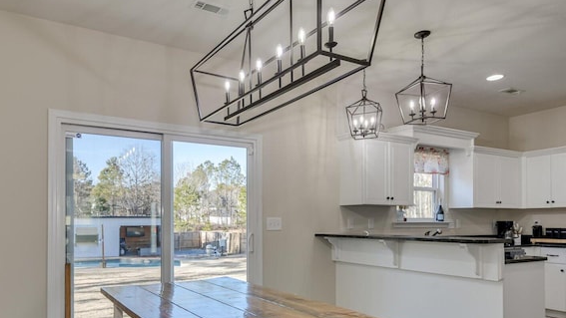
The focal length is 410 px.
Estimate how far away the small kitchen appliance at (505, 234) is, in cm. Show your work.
Edges: (506, 220), (506, 246)
True size ≈ 38.4 cm
Apparent size = 246 - 220 = 26 px
Distance from the camera = focal length * true size / apparent size = 410 * 38.4 / 26 = 605.5 cm
